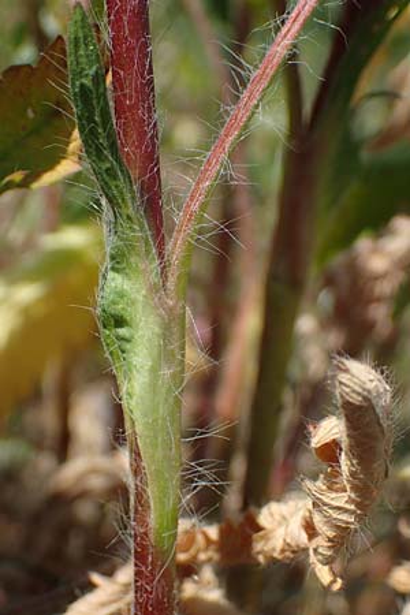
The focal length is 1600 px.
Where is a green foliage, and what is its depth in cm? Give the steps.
Position in the image: (96, 114)
Edges: (74, 10), (118, 212)
Span in the image = sqrt((118 - 74)^2 + (212 - 10)^2) = 207 px
Real span: about 2.4 cm
Depth = focal length * real span / span in the image = 1600 * 2.4 / 207 = 18.6 cm
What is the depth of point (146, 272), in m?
0.19
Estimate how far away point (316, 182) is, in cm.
26.5
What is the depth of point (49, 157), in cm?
22.1
